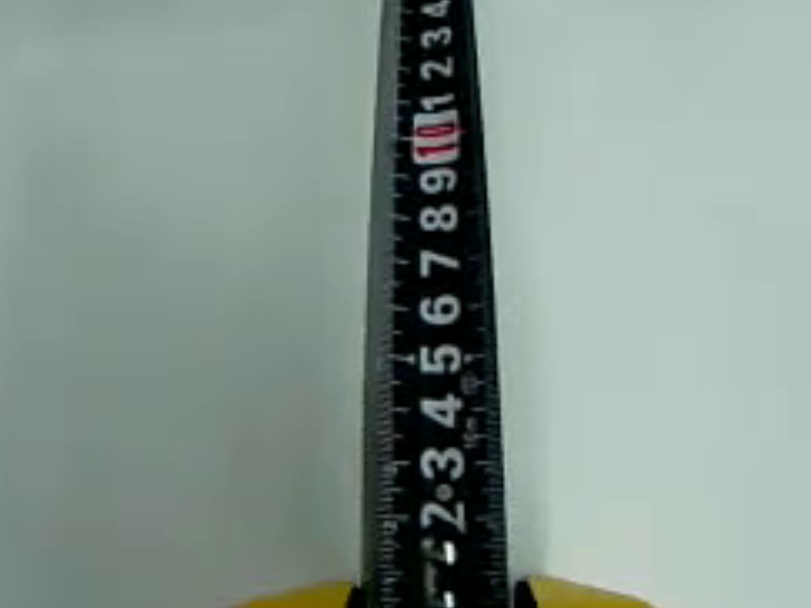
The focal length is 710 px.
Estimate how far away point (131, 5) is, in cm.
18.5
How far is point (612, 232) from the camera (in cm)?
16.0
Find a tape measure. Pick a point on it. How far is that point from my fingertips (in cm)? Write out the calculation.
Where the fingertips would meet: at (472, 570), depth ≈ 12.5 cm
Tape measure: at (432, 502), depth ≈ 11.6 cm
Ahead = object depth - fingertip depth = 11.6 - 12.5 = -0.9 cm
Right of the fingertips ≈ -0.7 cm
Down from the fingertips ≈ -1.8 cm
Total distance = √(ahead² + right² + down²) = √((-0.9)² + (-0.7)² + (-1.8)²) = 2.1 cm
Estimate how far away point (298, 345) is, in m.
0.147
